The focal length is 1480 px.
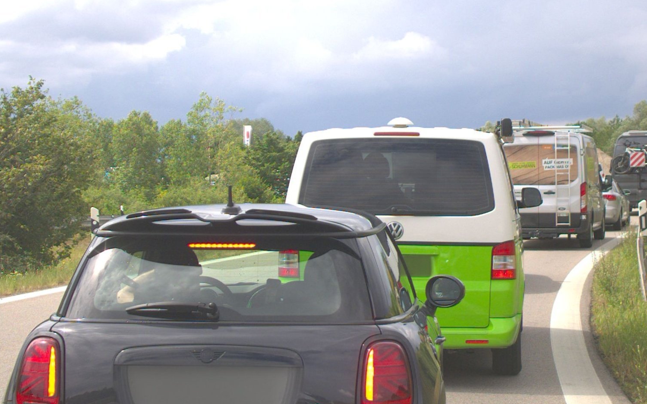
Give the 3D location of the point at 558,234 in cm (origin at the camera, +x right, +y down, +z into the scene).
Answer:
(482, 67, 3033)

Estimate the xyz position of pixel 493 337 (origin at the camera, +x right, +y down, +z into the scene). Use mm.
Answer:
(1229, 977, 10678)

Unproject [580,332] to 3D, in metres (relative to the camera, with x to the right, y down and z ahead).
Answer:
(2.60, 1.31, 14.93)

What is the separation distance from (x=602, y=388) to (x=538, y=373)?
93 centimetres

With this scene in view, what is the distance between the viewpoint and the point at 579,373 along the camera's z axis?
11782 mm

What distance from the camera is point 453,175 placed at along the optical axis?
42.8 feet

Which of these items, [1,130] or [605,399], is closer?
[605,399]

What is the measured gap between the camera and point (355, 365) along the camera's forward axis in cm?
526

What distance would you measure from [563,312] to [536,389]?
6.27 metres

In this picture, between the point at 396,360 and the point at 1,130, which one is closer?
the point at 396,360

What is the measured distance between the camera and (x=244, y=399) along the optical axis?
5.28 meters

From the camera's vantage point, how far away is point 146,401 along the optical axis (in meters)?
5.07

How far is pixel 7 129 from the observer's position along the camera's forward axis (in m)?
29.6

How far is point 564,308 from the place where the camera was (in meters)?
17.5

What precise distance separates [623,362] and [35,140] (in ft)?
74.3

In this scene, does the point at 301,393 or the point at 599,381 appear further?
the point at 599,381

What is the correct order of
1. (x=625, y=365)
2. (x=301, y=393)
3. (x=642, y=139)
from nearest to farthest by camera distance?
(x=301, y=393)
(x=625, y=365)
(x=642, y=139)

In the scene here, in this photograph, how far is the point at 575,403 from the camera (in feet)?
33.6

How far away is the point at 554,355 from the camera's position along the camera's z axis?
42.9 ft

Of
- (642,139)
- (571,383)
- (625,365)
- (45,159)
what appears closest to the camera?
(571,383)

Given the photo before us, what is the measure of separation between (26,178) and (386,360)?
25886mm

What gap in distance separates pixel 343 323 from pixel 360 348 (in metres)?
0.12

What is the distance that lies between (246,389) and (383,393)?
0.50 meters
